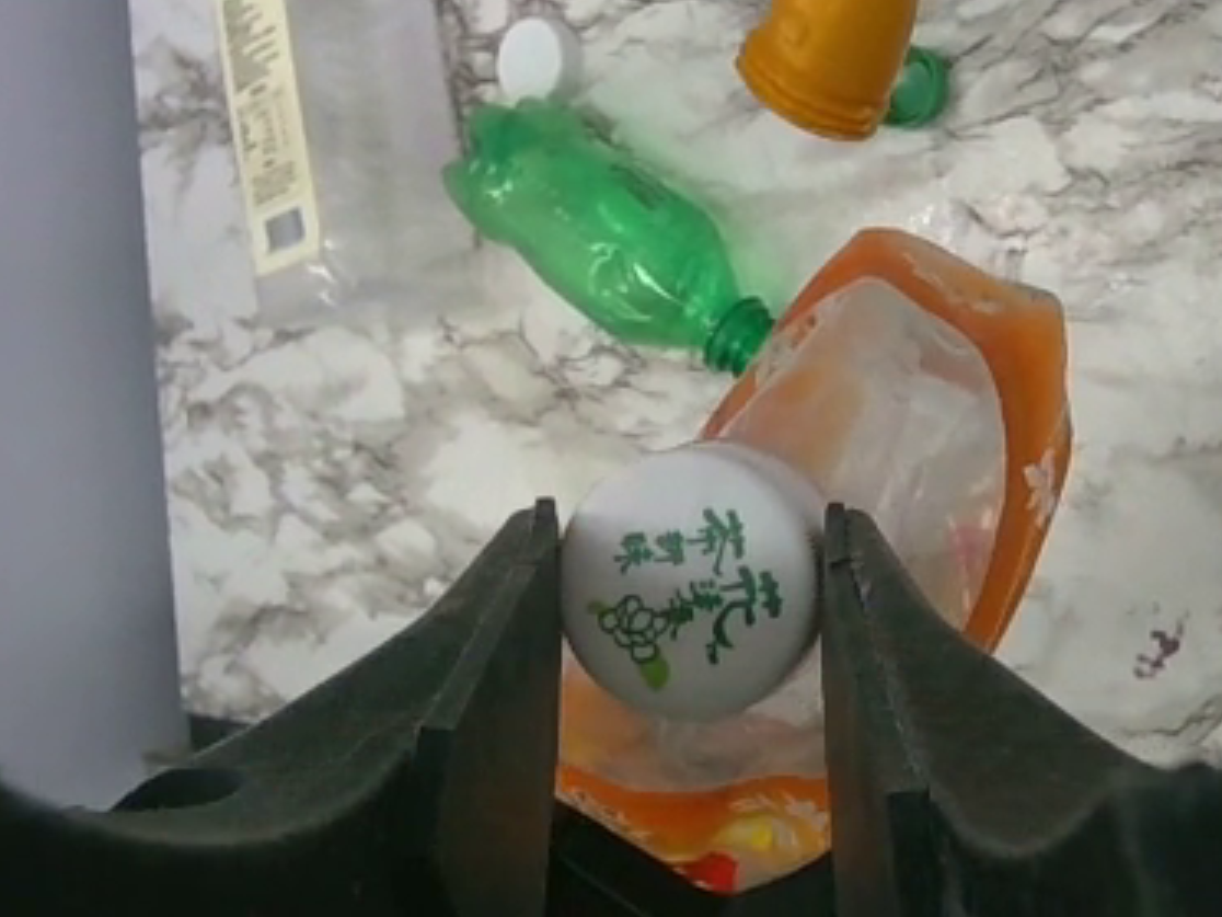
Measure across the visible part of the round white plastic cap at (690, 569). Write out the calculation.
Actual size: about 3.0 cm
Edge pixels: (682, 721), (698, 445)
Size in the image = sqrt((698 - 682)^2 + (721 - 445)^2) = 276 px
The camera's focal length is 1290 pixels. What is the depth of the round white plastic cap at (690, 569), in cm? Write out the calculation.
Distance = focal length * actual size / size in the image = 1290 * 3.0 / 276 = 14.0 cm
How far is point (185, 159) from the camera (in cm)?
72.9
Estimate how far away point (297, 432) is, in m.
0.69
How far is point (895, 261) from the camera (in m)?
0.20
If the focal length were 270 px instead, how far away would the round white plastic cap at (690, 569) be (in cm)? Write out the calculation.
Distance = focal length * actual size / size in the image = 270 * 3.0 / 276 = 2.9 cm
